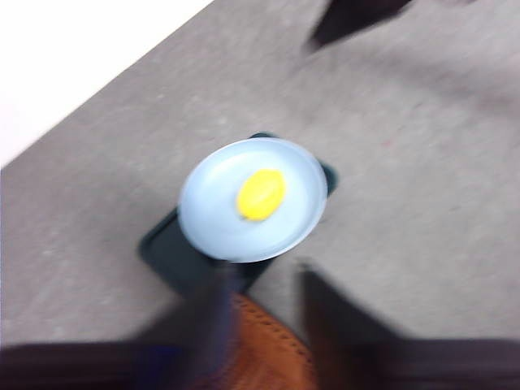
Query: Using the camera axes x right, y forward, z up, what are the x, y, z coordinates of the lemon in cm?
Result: (-0.7, 48.7, 0.1)
